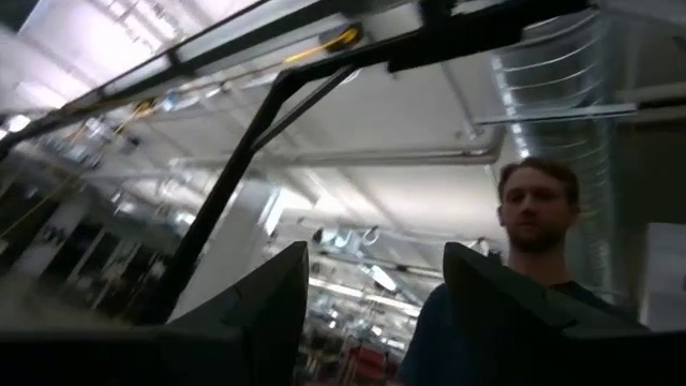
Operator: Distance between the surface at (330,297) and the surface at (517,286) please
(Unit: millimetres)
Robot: 3818 millimetres.
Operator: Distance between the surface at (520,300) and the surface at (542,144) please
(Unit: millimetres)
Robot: 1558 millimetres.
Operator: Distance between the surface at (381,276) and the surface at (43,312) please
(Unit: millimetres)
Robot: 3277 millimetres.
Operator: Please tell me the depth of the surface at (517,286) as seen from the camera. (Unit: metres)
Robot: 0.074 metres.
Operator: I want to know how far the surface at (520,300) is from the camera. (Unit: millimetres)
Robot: 68 millimetres.
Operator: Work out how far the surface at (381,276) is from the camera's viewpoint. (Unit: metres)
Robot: 3.509 metres.
